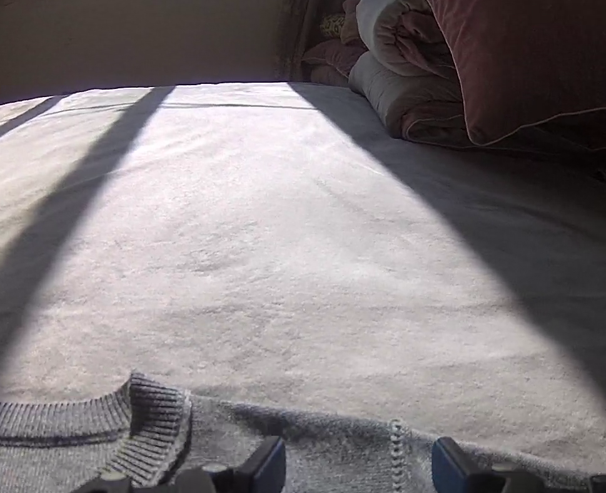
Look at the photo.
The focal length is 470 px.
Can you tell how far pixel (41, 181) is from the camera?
446mm

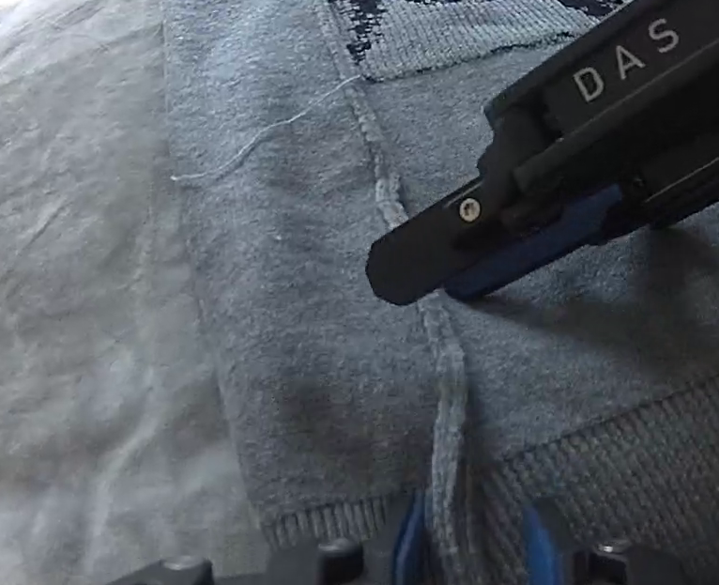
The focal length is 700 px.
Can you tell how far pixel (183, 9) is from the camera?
300mm

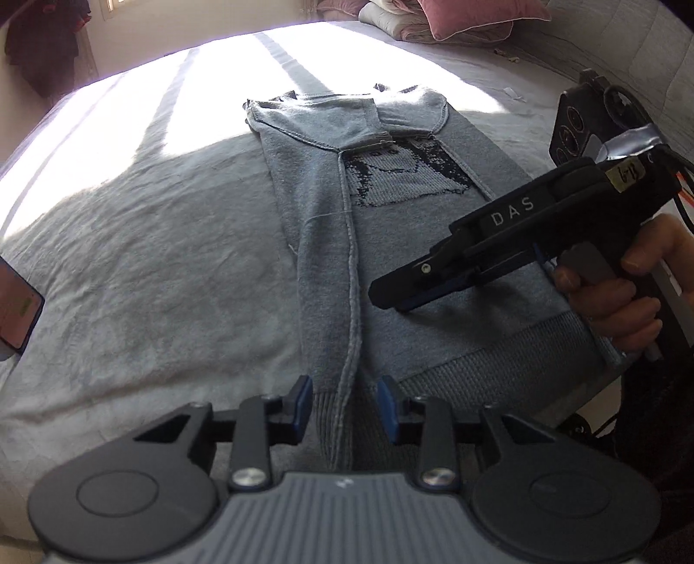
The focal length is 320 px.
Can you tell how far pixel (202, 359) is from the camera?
201mm

